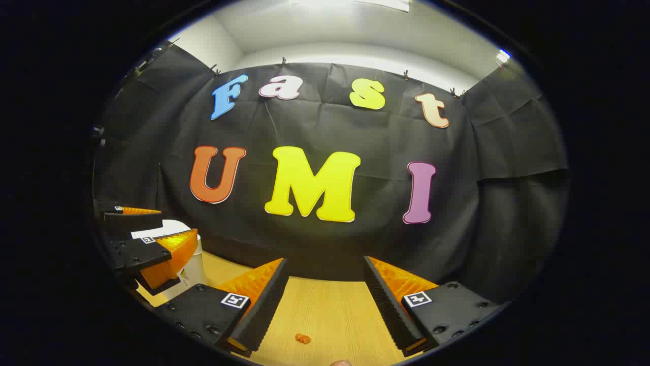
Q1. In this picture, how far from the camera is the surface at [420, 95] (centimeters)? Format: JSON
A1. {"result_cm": 70.5}

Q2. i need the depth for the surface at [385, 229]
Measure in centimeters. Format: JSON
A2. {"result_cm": 63.1}

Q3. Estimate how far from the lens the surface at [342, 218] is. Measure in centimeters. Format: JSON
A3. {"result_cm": 62.8}

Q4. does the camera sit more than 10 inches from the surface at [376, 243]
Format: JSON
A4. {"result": true}

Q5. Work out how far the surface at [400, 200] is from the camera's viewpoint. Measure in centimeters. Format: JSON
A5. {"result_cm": 63.9}

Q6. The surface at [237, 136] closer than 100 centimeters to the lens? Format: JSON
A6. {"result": true}

